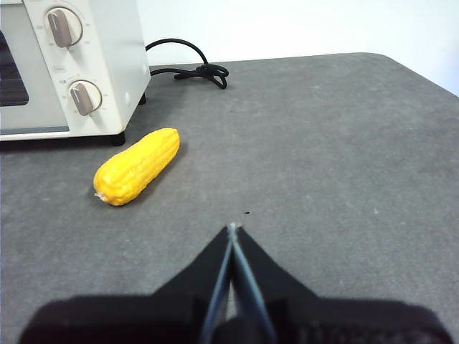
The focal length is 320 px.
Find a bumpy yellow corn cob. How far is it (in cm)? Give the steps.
Location: (137, 165)
Endpoints: (124, 150), (153, 179)
Size in the image = sqrt((153 - 124)**2 + (179 - 150)**2) = 41 px
Actual size ~ 4.3 cm
Distance = focal length * actual size / size in the image = 320 * 4.3 / 41 = 33.6 cm
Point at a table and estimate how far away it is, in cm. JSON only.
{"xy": [344, 143], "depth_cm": 41.7}
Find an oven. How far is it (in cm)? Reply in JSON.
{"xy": [72, 64], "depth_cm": 35.0}
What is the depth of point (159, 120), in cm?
49.9
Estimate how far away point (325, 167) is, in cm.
37.5
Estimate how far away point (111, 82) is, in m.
0.371
